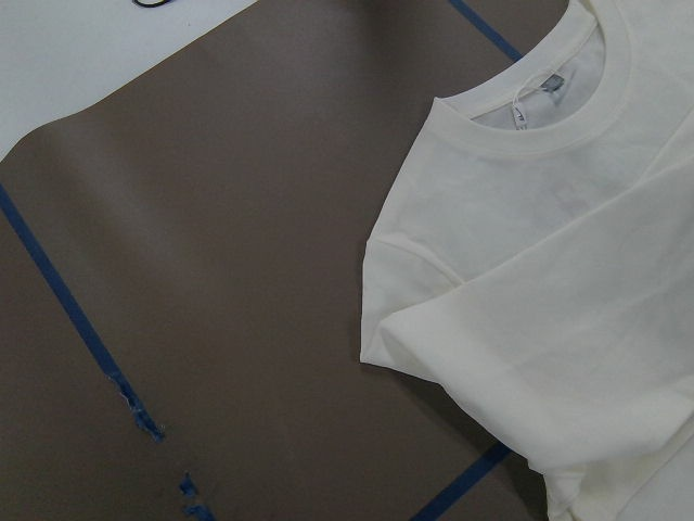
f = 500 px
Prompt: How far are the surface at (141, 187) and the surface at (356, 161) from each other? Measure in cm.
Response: 16.8 cm.

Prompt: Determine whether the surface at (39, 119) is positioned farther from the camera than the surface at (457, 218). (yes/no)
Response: Yes.

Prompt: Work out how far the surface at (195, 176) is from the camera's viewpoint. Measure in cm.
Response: 39.3 cm.

